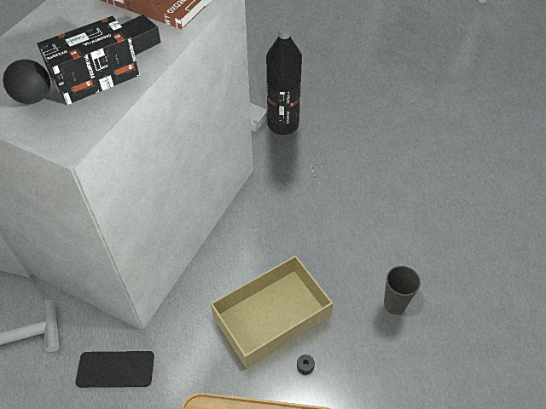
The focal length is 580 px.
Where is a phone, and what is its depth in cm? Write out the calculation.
Location: (115, 369)
Endpoints: (78, 369), (152, 369)
Apparent span = 152 - 78 = 74 px
Actual span ≈ 15.2 cm
Distance = focal length * actual span / apparent span = 580 * 15.2 / 74 = 119.1 cm
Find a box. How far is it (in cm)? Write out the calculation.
Location: (90, 59)
Endpoints: (78, 28), (103, 90)
Apparent span = sqrt((103 - 78)^2 + (90 - 28)^2) = 67 px
Actual span ≈ 9.7 cm
Distance = focal length * actual span / apparent span = 580 * 9.7 / 67 = 84.0 cm
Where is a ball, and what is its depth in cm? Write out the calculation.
Location: (26, 81)
Endpoints: (26, 60), (26, 103)
Apparent span = 103 - 60 = 43 px
Actual span ≈ 6.3 cm
Distance = focal length * actual span / apparent span = 580 * 6.3 / 43 = 85.0 cm
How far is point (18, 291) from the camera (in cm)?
130.7
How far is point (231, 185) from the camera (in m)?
1.414
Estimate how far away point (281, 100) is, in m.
1.487
